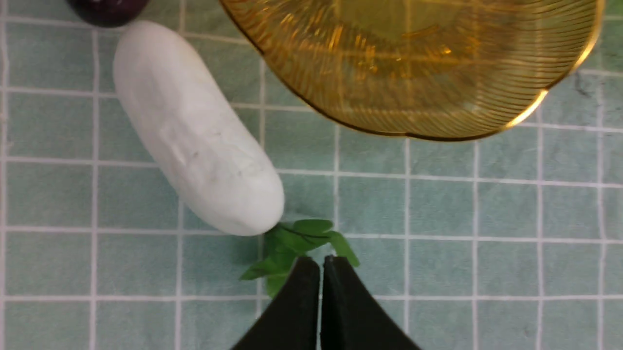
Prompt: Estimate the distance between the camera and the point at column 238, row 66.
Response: 26.8 centimetres or so.

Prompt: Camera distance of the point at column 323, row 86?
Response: Close to 26.6 centimetres.

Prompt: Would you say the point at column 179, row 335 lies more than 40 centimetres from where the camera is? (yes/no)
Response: no

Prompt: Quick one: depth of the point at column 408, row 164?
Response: 28.6 centimetres.

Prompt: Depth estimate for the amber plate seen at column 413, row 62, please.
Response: Somewhere near 28.8 centimetres.

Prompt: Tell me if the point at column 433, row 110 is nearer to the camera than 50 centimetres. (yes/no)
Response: yes

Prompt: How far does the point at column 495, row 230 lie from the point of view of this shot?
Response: Close to 29.5 centimetres.

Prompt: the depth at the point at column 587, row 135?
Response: The depth is 31.0 centimetres.

